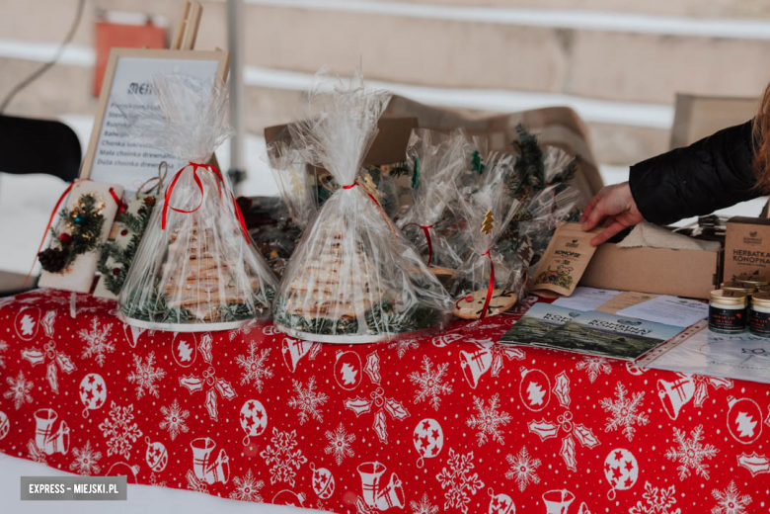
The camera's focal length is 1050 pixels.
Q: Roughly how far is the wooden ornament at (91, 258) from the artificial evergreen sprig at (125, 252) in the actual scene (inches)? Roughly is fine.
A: 3
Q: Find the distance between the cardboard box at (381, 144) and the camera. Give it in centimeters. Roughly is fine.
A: 210
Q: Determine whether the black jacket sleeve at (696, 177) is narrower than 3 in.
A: no
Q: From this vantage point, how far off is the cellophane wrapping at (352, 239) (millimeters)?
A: 1630
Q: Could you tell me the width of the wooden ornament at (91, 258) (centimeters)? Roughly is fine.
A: 9
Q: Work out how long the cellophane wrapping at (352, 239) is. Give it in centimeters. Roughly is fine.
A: 41
